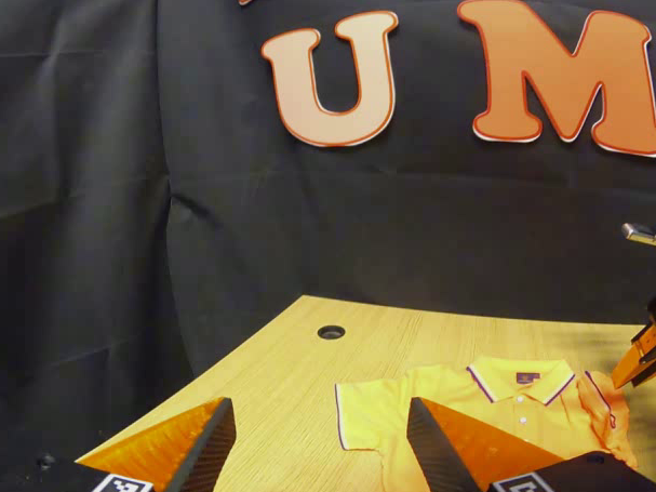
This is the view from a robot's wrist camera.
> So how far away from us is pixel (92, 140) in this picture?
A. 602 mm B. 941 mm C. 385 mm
A
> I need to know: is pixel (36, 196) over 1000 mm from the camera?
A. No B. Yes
A
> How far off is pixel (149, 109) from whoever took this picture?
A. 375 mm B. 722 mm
B
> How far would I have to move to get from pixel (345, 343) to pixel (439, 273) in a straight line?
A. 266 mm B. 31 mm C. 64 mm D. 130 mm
A
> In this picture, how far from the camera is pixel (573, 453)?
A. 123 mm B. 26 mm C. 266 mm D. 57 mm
C
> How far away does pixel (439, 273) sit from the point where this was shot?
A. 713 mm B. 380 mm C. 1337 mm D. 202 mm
A
